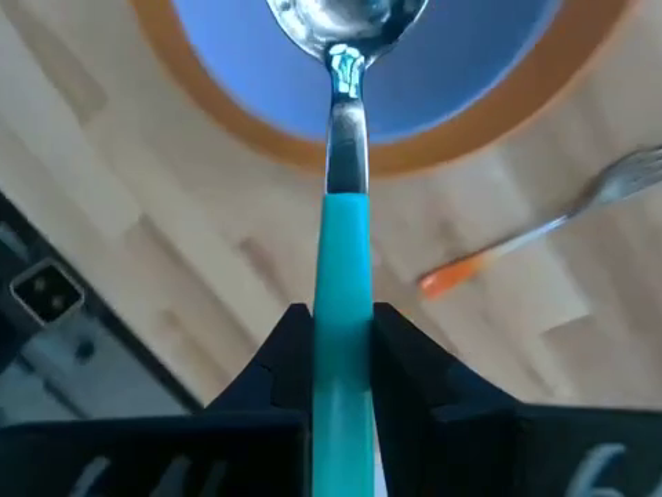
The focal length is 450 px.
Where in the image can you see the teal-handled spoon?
[342, 207]

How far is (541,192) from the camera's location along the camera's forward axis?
10.91 inches

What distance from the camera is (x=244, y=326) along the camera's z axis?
355 mm

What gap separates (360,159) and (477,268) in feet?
0.659

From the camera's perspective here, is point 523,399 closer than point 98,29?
No

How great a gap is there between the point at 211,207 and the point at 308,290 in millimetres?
93

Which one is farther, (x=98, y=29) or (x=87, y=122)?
(x=87, y=122)

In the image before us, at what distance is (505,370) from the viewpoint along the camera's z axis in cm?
33.7

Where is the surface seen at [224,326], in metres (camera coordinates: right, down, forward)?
(-0.087, 0.063, 0.359)

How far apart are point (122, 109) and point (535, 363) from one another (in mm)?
340

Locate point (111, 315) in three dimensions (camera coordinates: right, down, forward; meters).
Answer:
(-0.190, 0.058, 0.373)

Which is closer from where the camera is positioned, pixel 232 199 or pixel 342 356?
pixel 342 356

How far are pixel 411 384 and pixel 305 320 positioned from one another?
0.031 m

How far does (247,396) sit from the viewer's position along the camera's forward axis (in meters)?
0.063

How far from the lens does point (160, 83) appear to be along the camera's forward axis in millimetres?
284

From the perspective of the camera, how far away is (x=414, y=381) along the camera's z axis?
0.231ft

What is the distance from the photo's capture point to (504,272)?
0.302 m

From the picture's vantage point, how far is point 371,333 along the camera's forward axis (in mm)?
94
